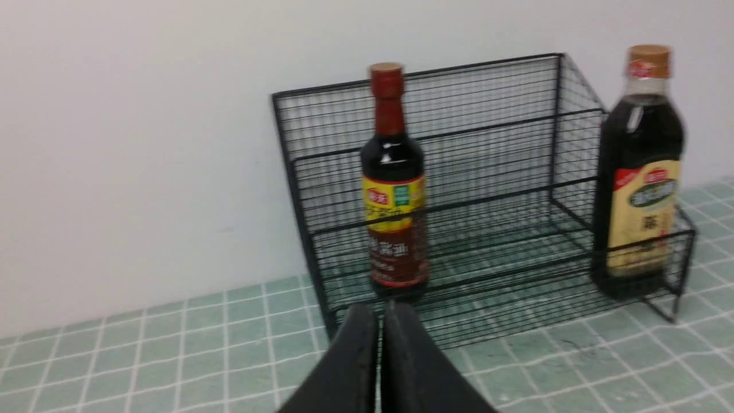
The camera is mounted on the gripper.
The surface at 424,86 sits 60.1 centimeters from the camera.
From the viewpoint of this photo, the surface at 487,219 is 70.5 centimeters away.
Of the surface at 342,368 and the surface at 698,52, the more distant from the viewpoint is the surface at 698,52.
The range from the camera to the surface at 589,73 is 65.1 centimeters.
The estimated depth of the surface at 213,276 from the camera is 63.1 centimeters.
